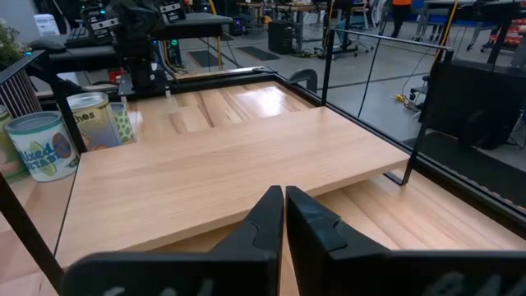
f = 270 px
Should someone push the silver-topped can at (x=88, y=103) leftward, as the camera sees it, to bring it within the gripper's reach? no
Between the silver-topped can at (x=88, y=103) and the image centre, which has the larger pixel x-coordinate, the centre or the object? the centre
